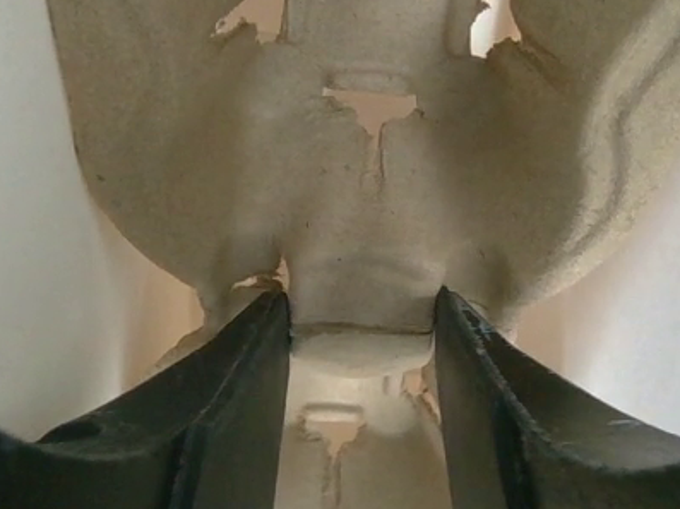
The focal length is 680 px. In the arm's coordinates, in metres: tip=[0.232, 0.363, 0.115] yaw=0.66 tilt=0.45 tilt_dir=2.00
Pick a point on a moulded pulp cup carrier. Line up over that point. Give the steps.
Moulded pulp cup carrier: pixel (398, 60)
Spot straight below the gripper: (361, 305)
Error right in the image ≈ 0.009 m
Error up in the image ≈ 0.050 m
Image right, in the arm's axes = (cos(yaw), sin(yaw)) = (cos(0.66), sin(0.66)) = (0.790, 0.613)
Image up, in the arm's axes = (-sin(yaw), cos(yaw)) = (-0.613, 0.790)
Move = error right × image right + error up × image up = 0.009 × (0.790, 0.613) + 0.050 × (-0.613, 0.790) = (-0.024, 0.045) m
Goal = tip + move = (0.232, 0.363) + (-0.024, 0.045) = (0.208, 0.408) m
Distance to move = √((-0.024)² + 0.045²) = 0.051 m
Lined up already (within 0.02 m)? 0.051 ≥ 0.02, so no
